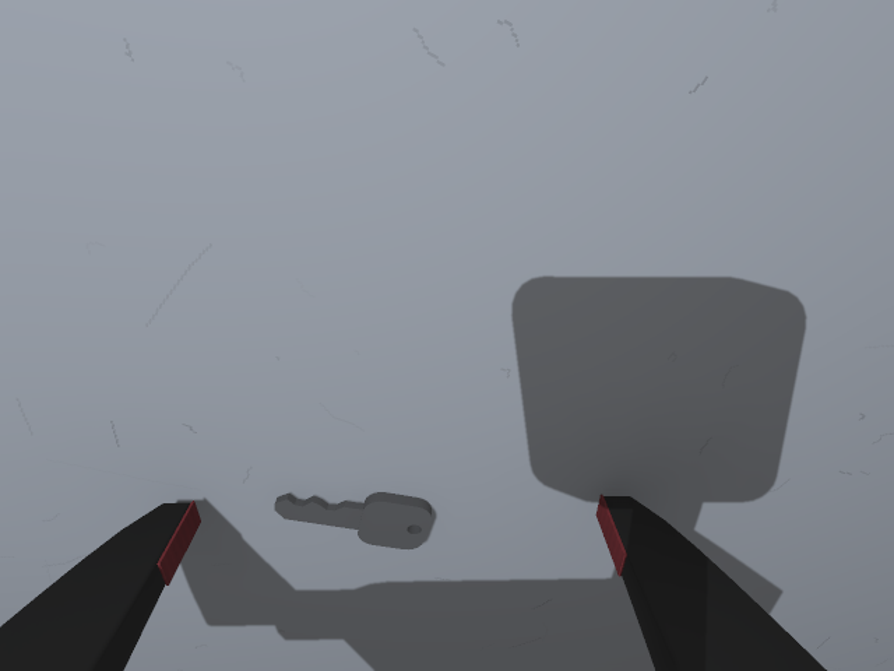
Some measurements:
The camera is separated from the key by 13 centimeters.
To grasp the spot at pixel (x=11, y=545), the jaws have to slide left.
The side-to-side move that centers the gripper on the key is 1 centimeter to the left.
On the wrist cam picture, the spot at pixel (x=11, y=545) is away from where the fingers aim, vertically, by 2 centimeters down.
